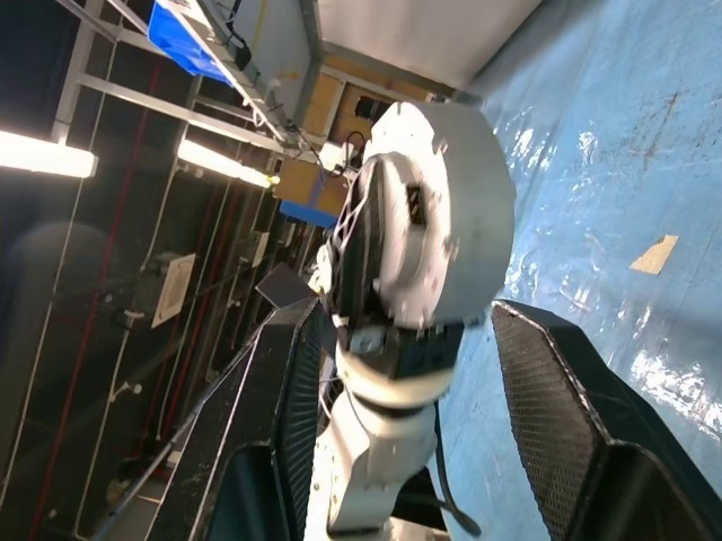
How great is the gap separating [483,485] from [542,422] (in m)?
0.306

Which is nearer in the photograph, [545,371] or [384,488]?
[545,371]

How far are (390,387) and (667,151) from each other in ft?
0.749

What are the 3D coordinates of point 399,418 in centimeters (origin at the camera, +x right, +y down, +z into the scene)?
(2.3, 7.4, 22.4)

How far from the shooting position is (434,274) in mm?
124

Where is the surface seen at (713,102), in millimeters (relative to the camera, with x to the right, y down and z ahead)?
(202, -96, 247)

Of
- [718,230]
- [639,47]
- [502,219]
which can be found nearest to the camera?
[502,219]

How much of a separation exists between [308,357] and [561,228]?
0.343 m

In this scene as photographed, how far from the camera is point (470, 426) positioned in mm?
398

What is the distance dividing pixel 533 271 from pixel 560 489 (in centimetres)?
34.2

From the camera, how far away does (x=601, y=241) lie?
304mm

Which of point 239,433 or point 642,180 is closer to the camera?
point 239,433

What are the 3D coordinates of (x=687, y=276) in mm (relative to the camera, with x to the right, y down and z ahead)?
(167, 2, 221)

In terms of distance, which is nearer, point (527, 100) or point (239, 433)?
point (239, 433)

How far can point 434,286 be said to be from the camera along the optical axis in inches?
4.92

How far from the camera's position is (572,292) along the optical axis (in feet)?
1.042

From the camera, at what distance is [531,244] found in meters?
0.409

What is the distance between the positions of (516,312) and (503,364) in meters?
0.014

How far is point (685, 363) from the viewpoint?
20.6 centimetres

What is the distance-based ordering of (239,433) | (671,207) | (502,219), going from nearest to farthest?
(239,433) → (502,219) → (671,207)

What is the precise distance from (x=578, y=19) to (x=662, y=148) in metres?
0.292

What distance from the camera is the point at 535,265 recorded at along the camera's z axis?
387 millimetres

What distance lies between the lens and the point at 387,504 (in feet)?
0.883
